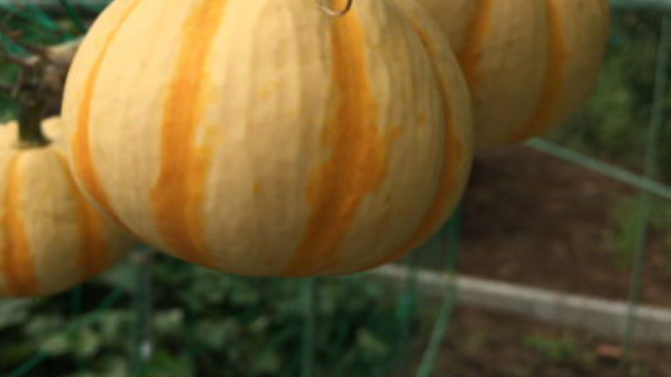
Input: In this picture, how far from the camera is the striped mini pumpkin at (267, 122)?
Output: I'd say 25.2 cm.
